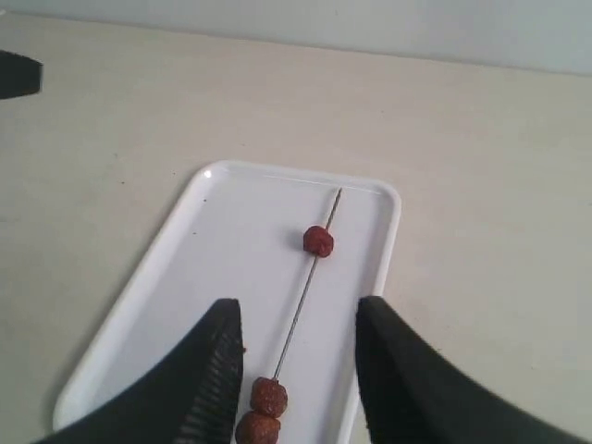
[request] Does pixel 43,248 or pixel 160,318 sit farther from the camera?
[reply] pixel 43,248
[request] How far into the scene is pixel 483,235, counting from the camera?
[reply] 13.8 inches
[request] Is pixel 249,358 nearer the camera than pixel 52,145, or is it the reverse?
[reply] pixel 249,358
[request] Compare the depth of pixel 524,177 and pixel 526,87; which is closer to the camera?
[reply] pixel 524,177
[request] So how far is pixel 43,248 from pixel 160,318?
[reply] 5.8 inches
